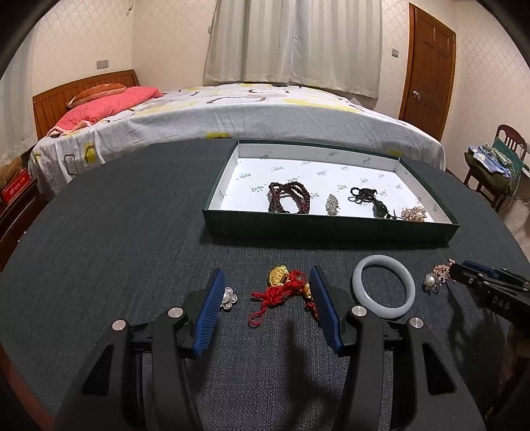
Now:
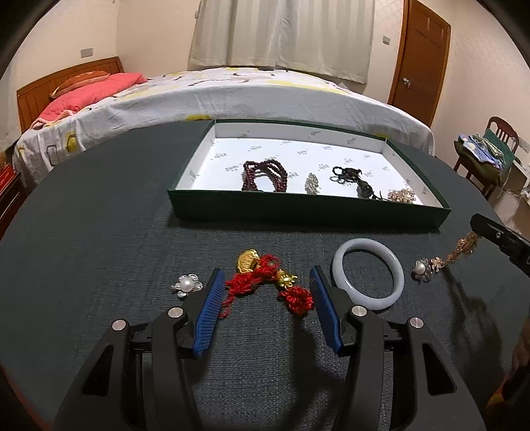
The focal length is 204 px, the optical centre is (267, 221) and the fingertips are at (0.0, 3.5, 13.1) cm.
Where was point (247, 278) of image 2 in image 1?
[278, 291]
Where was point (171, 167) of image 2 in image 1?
[197, 186]
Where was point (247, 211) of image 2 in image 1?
[275, 230]
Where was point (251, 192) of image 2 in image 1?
[278, 214]
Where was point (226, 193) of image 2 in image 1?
[256, 214]
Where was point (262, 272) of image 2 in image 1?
[292, 285]
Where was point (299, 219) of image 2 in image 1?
[321, 238]
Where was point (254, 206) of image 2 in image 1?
[281, 226]
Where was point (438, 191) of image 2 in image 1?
[447, 208]
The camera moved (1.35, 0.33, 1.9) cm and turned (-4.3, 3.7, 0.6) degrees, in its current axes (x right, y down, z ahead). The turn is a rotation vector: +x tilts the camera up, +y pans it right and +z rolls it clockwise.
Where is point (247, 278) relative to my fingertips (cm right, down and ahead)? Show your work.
In image 1: (278, 291)
Lens distortion: too large to triangulate
Depth ≈ 13.9 cm
Right of the camera = (x - centre x) * depth / focal length = (247 - 267) * 13.9 / 204 = -1.4 cm
Down from the camera = (y - centre y) * depth / focal length = (278 - 221) * 13.9 / 204 = 3.9 cm
From the fingertips = (right, down, depth) - fingertips = (-1.4, 3.9, 13.9) - (0.0, 3.5, 13.1) = (-1.4, 0.4, 0.8) cm
Is that point where the fingertips would close? maybe
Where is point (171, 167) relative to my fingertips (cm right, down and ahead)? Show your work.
In image 1: (197, 186)
Lens distortion: too large to triangulate
Depth ≈ 26.3 cm
Right of the camera ≈ -13.9 cm
Down from the camera ≈ -7.8 cm
From the fingertips = (right, down, depth) - fingertips = (-13.9, -7.8, 26.3) - (0.0, 3.5, 13.1) = (-13.9, -11.3, 13.2) cm
Is that point where the fingertips would close? no
